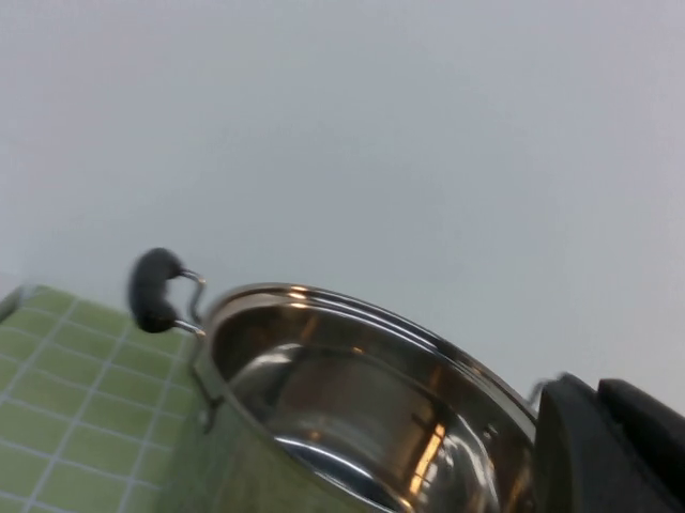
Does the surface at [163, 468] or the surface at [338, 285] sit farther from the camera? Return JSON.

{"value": "surface at [338, 285]"}

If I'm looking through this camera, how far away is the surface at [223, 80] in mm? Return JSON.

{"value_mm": 526}

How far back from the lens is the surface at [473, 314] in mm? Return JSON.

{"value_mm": 607}

